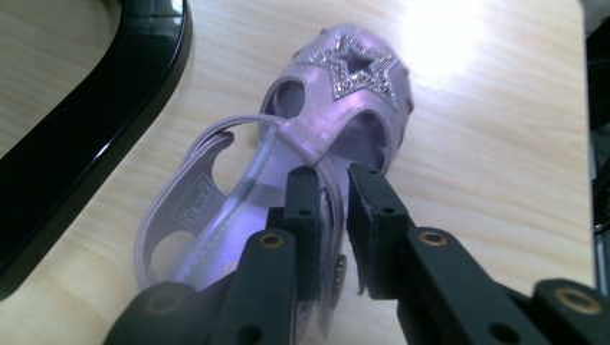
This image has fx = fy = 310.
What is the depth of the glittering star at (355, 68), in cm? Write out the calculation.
Physical size ~ 3.5 cm
Edge pixels: (301, 62), (388, 72)
Apparent size = sqrt((388 - 301)**2 + (72 - 62)**2) = 88 px
Distance from the camera = focal length * physical size / apparent size = 310 * 3.5 / 88 = 12.3 cm
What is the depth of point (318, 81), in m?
0.110
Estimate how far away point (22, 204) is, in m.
0.134
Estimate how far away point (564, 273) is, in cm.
15.5
